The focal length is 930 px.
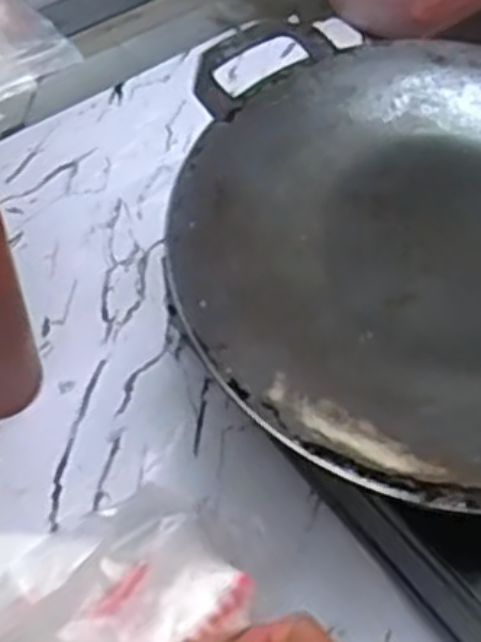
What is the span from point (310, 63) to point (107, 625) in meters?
0.37

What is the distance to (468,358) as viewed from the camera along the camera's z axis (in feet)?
1.62

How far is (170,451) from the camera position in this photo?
60.7 centimetres

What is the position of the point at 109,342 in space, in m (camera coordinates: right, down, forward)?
(-0.092, 0.015, 0.655)

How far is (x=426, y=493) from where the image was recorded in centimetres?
44.9

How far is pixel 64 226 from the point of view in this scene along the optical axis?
0.71 m

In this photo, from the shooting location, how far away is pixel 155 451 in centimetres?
60.7

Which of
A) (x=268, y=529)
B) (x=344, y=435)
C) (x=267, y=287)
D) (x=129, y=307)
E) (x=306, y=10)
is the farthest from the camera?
(x=306, y=10)

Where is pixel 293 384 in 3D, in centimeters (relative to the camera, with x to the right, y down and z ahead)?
(2.7, 3.2, 48.2)

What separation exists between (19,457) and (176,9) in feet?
1.41

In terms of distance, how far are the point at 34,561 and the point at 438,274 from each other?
288mm

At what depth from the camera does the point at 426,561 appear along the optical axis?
1.633ft

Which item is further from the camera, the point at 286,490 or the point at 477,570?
the point at 286,490

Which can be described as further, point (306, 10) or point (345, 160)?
point (306, 10)

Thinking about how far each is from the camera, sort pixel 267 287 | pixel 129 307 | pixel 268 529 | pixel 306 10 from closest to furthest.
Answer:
pixel 267 287
pixel 268 529
pixel 129 307
pixel 306 10

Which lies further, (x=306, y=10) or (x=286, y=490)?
(x=306, y=10)

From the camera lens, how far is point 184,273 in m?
0.52

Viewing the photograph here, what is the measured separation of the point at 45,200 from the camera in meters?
0.72

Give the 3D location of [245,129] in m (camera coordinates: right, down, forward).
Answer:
(0.003, -0.122, 0.582)

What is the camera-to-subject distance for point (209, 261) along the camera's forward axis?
0.52 meters

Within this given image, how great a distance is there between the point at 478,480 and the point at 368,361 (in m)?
0.08

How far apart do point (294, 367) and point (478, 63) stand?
0.891ft

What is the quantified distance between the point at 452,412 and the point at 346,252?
11.5 centimetres
